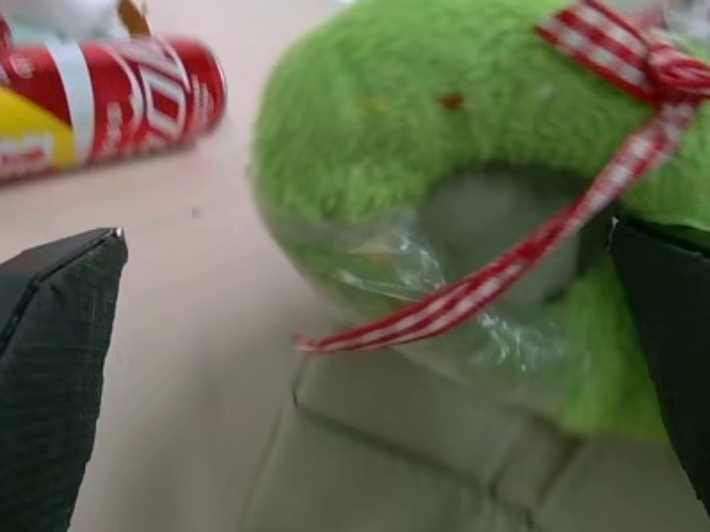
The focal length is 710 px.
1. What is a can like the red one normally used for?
holding a drink
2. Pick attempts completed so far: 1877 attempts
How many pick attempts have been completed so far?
1877 attempts
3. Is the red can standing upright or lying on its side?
lying on its side
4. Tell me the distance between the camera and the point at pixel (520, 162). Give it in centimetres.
9.9 cm
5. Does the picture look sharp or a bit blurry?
a bit blurry
